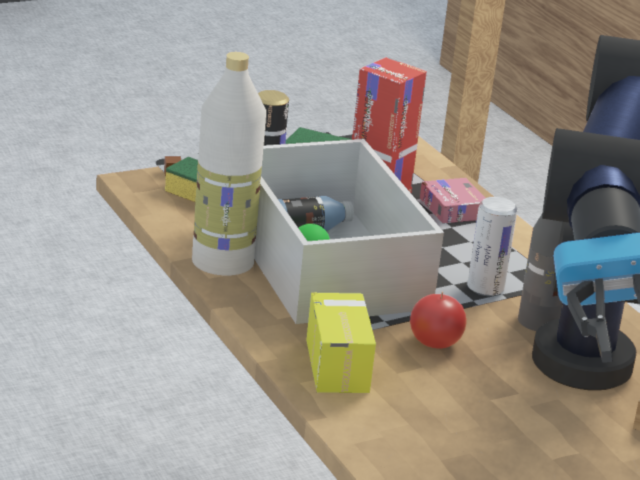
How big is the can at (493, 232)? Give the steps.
True size ≈ 14.1 cm
Edges: (484, 295), (499, 197)
Size in pixels = √((499 - 484)² + (295 - 197)²) = 99 px
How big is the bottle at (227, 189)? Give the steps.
True size ≈ 31.7 cm
Edges: (222, 274), (237, 52)
Size in pixels = √((237 - 222)² + (274 - 52)²) = 223 px
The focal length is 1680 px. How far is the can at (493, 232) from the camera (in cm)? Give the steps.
Depth = focal length × true size / size in pixels = 1680 × 14.1 / 99 = 239.3 cm
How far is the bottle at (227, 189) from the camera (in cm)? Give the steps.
Depth = focal length × true size / size in pixels = 1680 × 31.7 / 223 = 238.8 cm
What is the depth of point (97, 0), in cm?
510.5
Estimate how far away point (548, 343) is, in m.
2.185
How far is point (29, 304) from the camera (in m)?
3.487
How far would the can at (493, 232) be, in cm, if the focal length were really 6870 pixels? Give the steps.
Depth = focal length × true size / size in pixels = 6870 × 14.1 / 99 = 978.5 cm
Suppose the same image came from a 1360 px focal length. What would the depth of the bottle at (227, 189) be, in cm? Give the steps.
Depth = focal length × true size / size in pixels = 1360 × 31.7 / 223 = 193.3 cm
